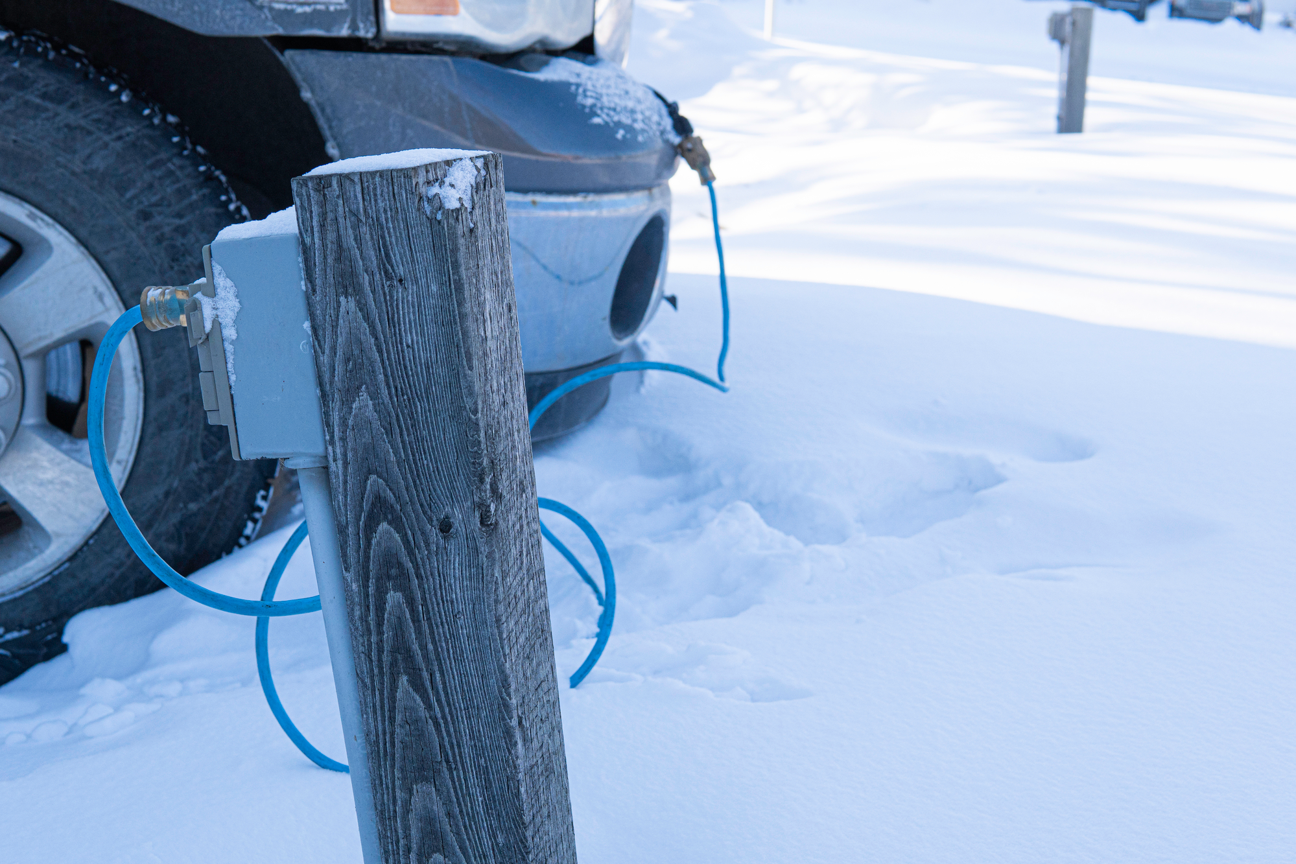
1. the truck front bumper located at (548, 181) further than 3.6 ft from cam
yes
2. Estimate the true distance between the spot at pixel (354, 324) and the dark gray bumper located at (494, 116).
2.5 ft
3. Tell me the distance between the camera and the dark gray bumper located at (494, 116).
5.2 ft
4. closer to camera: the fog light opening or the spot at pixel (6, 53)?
the spot at pixel (6, 53)
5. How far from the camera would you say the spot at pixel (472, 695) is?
3.1 ft
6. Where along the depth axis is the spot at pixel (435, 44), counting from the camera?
5.1 ft
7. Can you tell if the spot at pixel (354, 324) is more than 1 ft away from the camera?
yes
